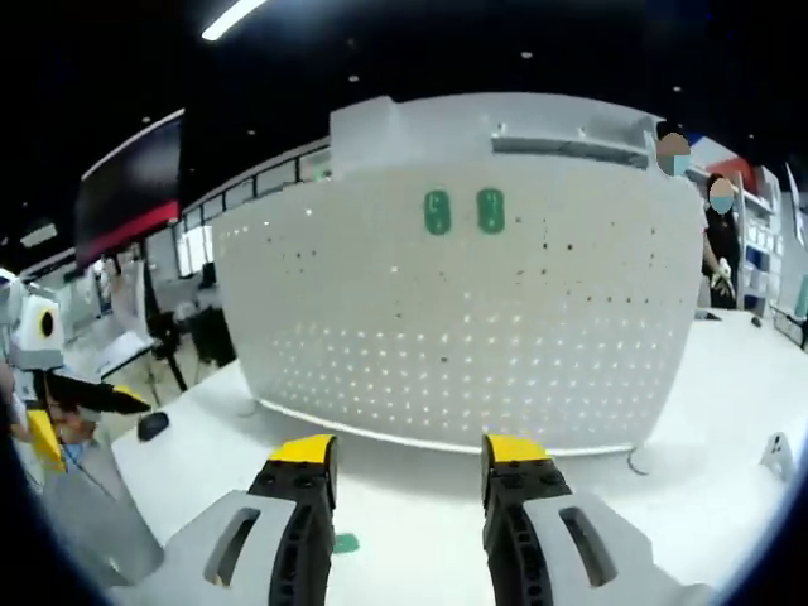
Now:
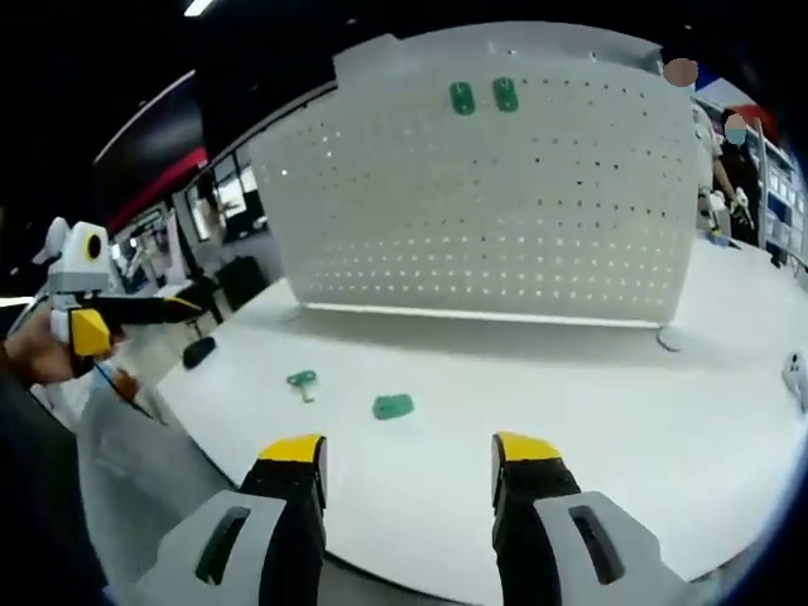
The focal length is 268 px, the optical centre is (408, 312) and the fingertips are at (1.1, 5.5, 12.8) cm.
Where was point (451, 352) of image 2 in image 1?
[398, 488]
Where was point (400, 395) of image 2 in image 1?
[346, 534]
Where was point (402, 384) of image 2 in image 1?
[348, 517]
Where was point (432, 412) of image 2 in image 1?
[378, 548]
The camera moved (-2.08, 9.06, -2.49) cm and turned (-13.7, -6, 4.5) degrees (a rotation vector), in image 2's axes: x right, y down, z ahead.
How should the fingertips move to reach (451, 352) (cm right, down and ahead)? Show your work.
Match in image 1: (398, 488)
Lens distortion: too large to triangulate
Depth ≈ 35.2 cm
Right of the camera ≈ 5.7 cm
Down from the camera ≈ 5.4 cm
Offset = (right, down, depth) − fingertips = (5.7, 5.4, 35.2) − (1.1, 5.5, 12.8) = (4.6, -0.1, 22.4) cm
Between the fingers? no
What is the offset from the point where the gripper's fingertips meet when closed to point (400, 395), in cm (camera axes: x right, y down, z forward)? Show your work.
Match in image 1: (346, 534)
Lens distortion: too large to triangulate
Depth ≈ 29.2 cm
Right of the camera ≈ -0.9 cm
Down from the camera ≈ 9.4 cm
Offset = (right, down, depth) − fingertips = (-0.9, 9.4, 29.2) − (1.1, 5.5, 12.8) = (-2.0, 3.9, 16.4) cm
Between the fingers? no
